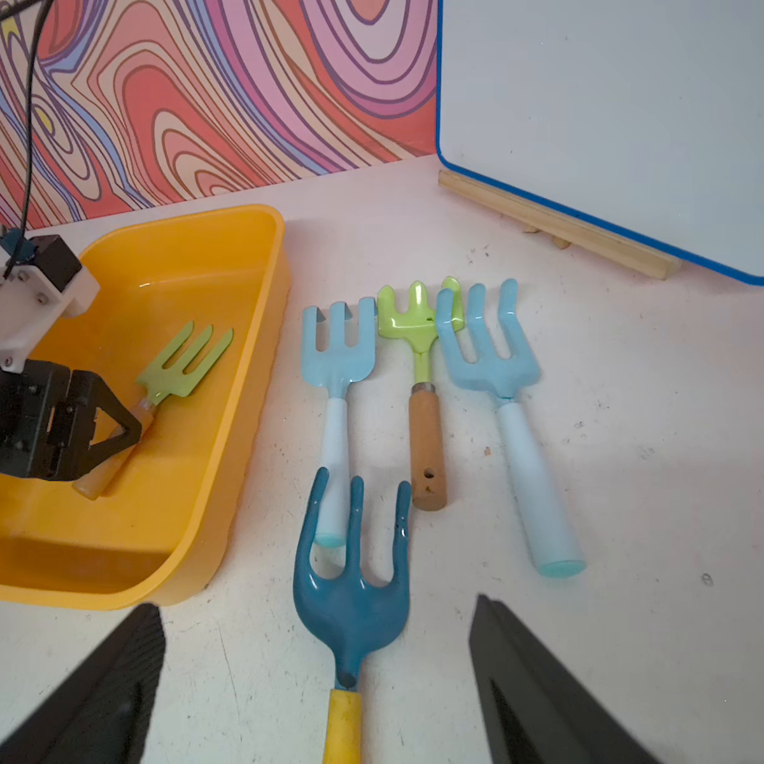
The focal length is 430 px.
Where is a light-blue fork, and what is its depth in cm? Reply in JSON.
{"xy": [498, 375], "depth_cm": 32.1}
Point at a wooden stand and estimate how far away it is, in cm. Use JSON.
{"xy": [562, 226], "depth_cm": 35.1}
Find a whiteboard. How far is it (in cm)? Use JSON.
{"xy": [707, 125], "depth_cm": 25.2}
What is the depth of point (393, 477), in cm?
31.0
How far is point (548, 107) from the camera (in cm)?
32.3
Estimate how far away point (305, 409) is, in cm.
36.4
